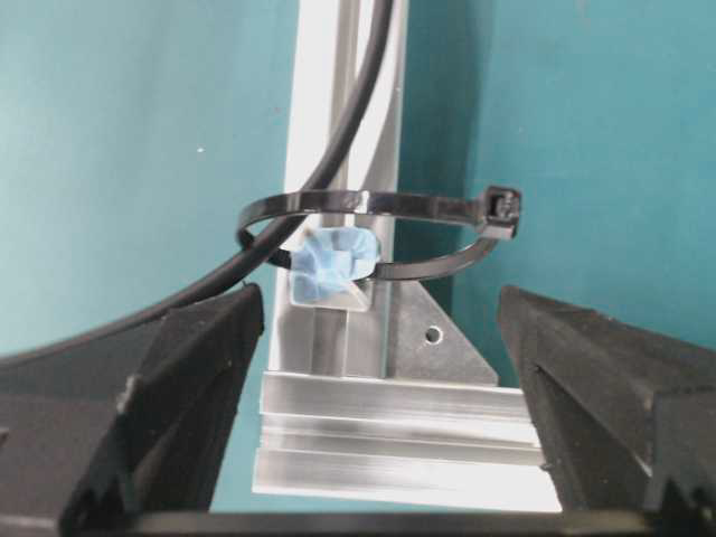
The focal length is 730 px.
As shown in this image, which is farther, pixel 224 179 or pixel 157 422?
pixel 224 179

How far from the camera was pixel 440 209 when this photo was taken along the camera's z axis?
107mm

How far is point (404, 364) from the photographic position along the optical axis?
19.1 centimetres

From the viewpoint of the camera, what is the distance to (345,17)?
0.215m

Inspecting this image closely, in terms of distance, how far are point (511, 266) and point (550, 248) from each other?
0.014 meters

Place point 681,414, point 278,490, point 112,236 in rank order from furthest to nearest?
point 112,236 → point 278,490 → point 681,414

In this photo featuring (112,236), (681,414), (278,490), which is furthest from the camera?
(112,236)

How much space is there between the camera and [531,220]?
9.01 inches

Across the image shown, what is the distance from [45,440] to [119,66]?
18.7cm

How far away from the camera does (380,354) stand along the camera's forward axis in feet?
0.623

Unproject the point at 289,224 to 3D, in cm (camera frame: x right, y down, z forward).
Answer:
(-1.6, -1.3, 18.0)

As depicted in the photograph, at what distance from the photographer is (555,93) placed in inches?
9.34

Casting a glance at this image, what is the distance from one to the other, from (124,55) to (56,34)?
2.4 cm

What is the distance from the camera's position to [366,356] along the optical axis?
0.189 meters

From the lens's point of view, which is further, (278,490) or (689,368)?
(278,490)

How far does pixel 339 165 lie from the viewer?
0.644 feet

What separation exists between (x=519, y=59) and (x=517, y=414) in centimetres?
12.0

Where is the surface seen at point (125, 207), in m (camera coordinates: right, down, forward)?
(-0.071, -0.022, 0.226)

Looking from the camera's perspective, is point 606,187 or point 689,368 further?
point 606,187

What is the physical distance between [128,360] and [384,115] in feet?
0.420

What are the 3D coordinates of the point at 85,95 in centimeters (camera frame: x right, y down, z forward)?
(-8.6, -5.9, 23.4)

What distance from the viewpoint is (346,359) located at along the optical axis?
0.618 feet

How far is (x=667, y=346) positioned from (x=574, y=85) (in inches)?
6.03
